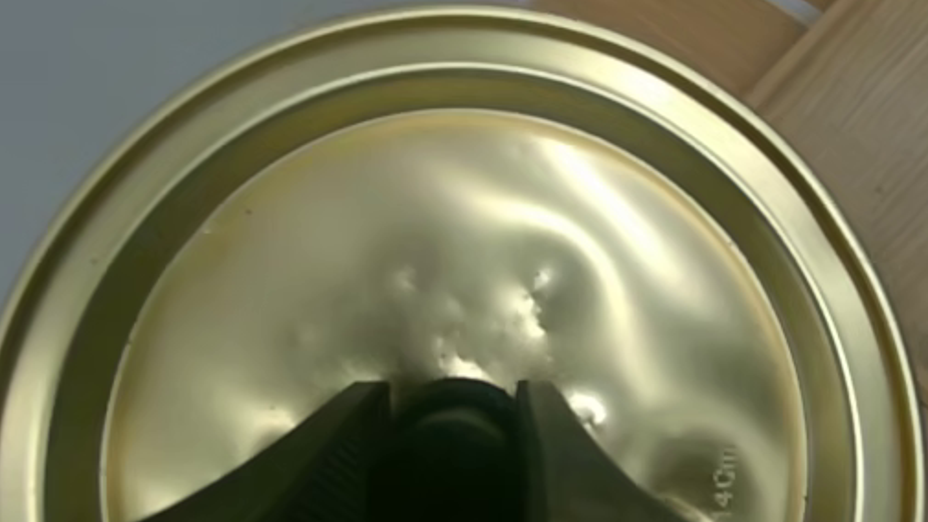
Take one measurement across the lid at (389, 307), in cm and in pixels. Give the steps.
Real size ≈ 16.2 cm
Edge pixels: (27, 270), (906, 361)
Size in pixels = sqrt((906 - 27)^2 + (361 - 270)^2) = 884 px
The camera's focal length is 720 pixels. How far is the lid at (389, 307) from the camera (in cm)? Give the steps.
Depth = focal length * real size / size in pixels = 720 * 16.2 / 884 = 13.2 cm
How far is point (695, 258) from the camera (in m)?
0.14
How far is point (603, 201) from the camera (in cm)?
14.4
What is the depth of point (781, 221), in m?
0.14
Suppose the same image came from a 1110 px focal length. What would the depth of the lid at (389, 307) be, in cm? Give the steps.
Depth = focal length * real size / size in pixels = 1110 * 16.2 / 884 = 20.3 cm
